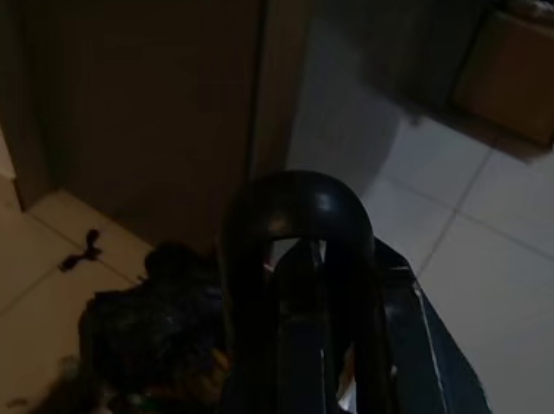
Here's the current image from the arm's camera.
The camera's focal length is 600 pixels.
<question>depth of point column 309, row 245
Give it in cm. Number only.</question>
<answer>8.7</answer>
<question>Does point column 40, row 190 lie farther from the camera than point column 323, row 287?</question>
<answer>yes</answer>
<question>What distance separates point column 205, row 310 from the camera? Give it in cm. Number only.</question>
<answer>78.3</answer>
<question>depth of point column 383, row 381
Give it in cm. Number only.</question>
<answer>7.2</answer>
<question>Let me know the depth of point column 308, row 325. Give it in cm. Number only.</question>
<answer>8.2</answer>
